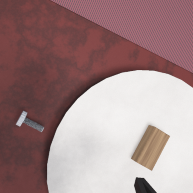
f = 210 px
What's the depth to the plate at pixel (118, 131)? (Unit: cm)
30.2 cm

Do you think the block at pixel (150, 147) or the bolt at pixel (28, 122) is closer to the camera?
The bolt

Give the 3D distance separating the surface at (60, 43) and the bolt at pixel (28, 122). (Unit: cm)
11.0 cm

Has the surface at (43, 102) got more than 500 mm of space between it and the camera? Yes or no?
No

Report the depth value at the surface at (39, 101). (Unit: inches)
10.6 in

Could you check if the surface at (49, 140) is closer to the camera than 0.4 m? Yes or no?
Yes

